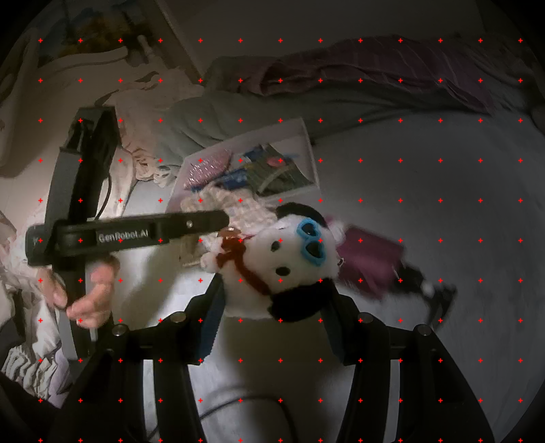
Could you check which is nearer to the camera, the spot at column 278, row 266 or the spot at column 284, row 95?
The spot at column 278, row 266

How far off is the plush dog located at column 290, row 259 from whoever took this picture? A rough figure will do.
About 10 centimetres

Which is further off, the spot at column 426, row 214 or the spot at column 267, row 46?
The spot at column 267, row 46

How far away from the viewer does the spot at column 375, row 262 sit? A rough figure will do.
About 15 centimetres

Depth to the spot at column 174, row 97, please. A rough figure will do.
About 84 centimetres

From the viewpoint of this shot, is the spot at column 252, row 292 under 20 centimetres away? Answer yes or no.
Yes

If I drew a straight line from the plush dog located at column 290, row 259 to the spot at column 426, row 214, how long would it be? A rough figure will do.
About 20 centimetres

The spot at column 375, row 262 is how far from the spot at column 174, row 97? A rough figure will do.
About 112 centimetres

